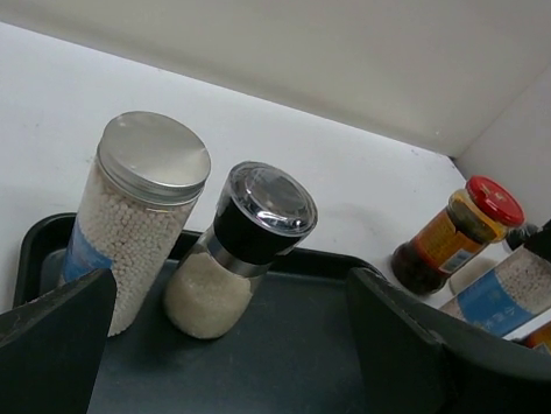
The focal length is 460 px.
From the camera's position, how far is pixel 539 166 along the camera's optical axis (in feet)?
2.667

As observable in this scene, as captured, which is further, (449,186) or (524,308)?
(449,186)

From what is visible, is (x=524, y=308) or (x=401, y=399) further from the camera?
(x=524, y=308)

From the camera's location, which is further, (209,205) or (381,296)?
(209,205)

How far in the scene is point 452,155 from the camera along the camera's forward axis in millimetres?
943

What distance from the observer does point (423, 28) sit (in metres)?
0.702

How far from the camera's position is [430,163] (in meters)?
0.821

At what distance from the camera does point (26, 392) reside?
3.38 inches

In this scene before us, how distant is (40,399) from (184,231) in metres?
0.285

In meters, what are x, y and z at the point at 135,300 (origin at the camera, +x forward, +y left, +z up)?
(0.282, 0.089, -0.060)

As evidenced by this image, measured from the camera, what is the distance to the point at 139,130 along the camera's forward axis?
0.231 meters

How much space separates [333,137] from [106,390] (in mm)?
521

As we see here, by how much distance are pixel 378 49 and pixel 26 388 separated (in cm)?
70.8

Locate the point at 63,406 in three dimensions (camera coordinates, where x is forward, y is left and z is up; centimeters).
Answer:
(10.4, 5.1, -4.8)

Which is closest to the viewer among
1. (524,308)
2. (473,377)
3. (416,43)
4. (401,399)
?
(473,377)

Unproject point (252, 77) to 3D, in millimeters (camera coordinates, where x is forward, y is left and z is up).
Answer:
(682, 35, 191)

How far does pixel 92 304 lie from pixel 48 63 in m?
0.452

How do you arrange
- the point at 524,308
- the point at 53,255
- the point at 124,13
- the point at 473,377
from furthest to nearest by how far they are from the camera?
the point at 124,13, the point at 524,308, the point at 53,255, the point at 473,377

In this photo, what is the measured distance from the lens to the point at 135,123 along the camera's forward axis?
23.3cm

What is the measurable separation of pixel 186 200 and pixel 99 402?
0.148 metres

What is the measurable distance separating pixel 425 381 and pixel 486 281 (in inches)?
16.16

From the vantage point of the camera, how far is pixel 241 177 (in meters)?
0.278

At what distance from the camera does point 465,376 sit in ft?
0.231
